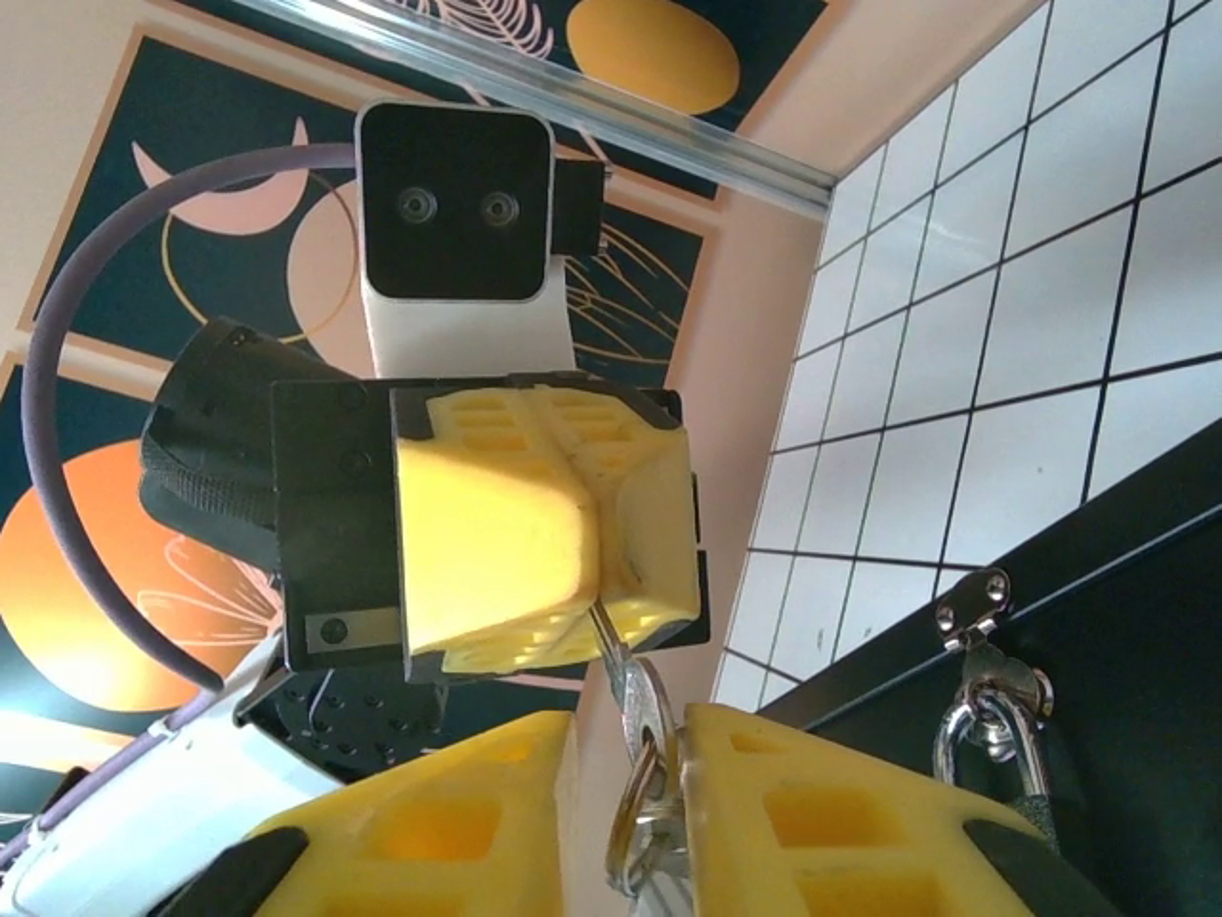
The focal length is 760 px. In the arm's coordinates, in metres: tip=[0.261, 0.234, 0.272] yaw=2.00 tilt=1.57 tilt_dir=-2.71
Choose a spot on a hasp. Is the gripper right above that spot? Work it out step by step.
Hasp: pixel (974, 602)
Going straight down, the gripper lands at: (1190, 900)
Offset right in the picture ≈ 0.005 m, after correcting for the viewing angle (in raw pixels, the point is left of the landing spot)
Offset up in the picture ≈ 0.061 m
Picture right, in the arm's axes = (cos(yaw), sin(yaw)) = (cos(2.00), sin(2.00)) = (-0.416, 0.909)
Picture up, in the arm's axes = (-sin(yaw), cos(yaw)) = (-0.909, -0.416)
Move = offset right × picture right + offset up × picture up = 0.005 × (-0.416, 0.909) + 0.061 × (-0.909, -0.416) = (-0.058, -0.021) m
New position = tip + move = (0.261, 0.234) + (-0.058, -0.021) = (0.203, 0.213) m
Distance to move = √((-0.058)² + (-0.021)²) = 0.062 m
Lined up (within 0.02 m)? 0.062 ≥ 0.02, so no
